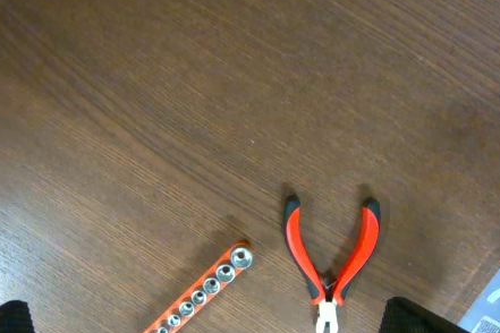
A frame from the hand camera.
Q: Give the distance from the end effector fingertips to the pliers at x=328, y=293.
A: About 20.6cm from the pliers at x=328, y=293.
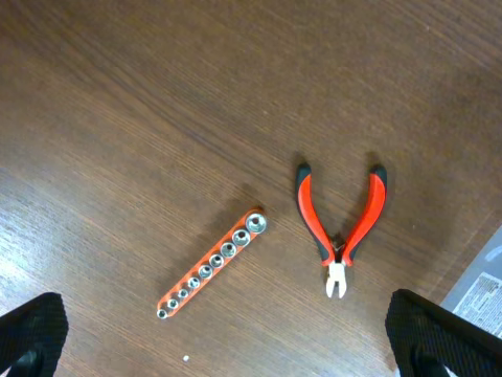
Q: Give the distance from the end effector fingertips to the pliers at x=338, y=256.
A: About 19.9cm from the pliers at x=338, y=256.
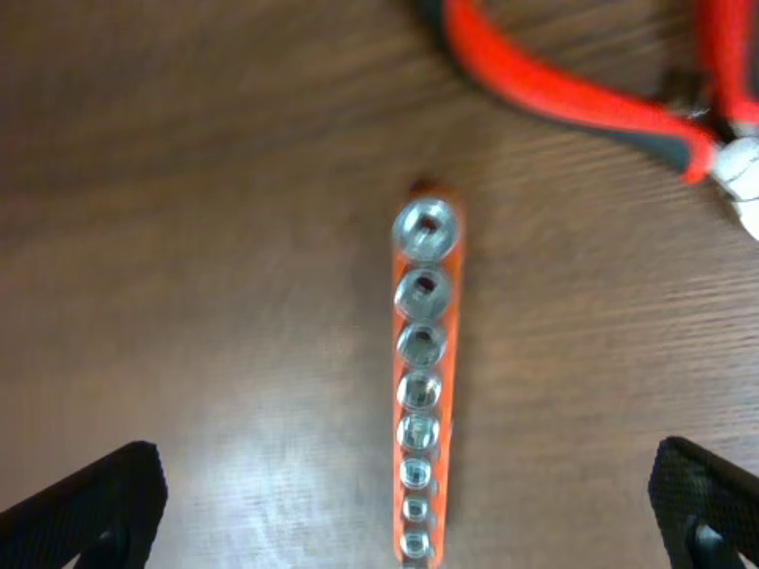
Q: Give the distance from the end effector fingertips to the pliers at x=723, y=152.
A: About 10.2cm from the pliers at x=723, y=152.
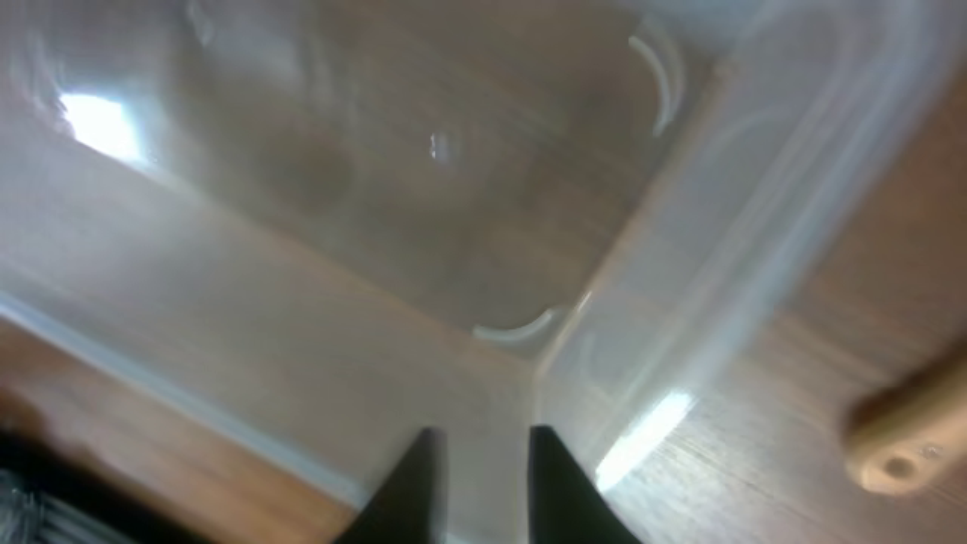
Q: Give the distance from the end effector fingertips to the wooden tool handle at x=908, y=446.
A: About 21.0cm from the wooden tool handle at x=908, y=446.
